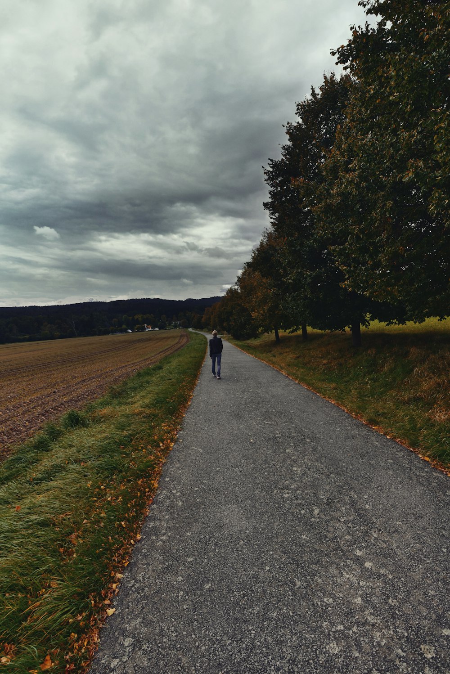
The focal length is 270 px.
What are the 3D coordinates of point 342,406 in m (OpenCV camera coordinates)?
(3.67, 2.19, 8.34)

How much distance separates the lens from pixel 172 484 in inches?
193

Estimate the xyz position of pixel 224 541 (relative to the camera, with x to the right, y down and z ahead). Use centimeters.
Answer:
(0, 271, 352)

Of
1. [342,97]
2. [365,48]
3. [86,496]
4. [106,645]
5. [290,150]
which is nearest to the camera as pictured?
[106,645]

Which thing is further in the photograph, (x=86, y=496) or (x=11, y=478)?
(x=11, y=478)

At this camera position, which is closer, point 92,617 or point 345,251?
point 92,617

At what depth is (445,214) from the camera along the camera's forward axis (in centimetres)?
705

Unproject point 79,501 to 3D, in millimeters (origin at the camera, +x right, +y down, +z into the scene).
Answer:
(-2442, 2767, 4465)

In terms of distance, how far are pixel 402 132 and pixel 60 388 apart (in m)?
19.5

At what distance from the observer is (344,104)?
1336cm

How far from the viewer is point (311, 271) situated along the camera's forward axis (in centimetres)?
1366

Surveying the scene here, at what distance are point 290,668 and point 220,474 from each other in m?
3.00

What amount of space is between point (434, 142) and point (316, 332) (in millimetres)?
20365

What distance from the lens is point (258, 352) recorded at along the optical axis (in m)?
24.1

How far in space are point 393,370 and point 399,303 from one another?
2624 mm

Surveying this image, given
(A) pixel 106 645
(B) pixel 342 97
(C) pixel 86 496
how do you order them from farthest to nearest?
(B) pixel 342 97 > (C) pixel 86 496 > (A) pixel 106 645

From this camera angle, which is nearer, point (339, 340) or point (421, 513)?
point (421, 513)

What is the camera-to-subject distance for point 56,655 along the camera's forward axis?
232cm

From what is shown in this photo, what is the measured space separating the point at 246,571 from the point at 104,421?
21.6ft

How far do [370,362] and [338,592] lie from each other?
33.8 feet

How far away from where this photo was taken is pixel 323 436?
252 inches

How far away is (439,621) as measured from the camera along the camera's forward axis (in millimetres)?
2438

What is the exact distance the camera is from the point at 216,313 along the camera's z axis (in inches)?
2731
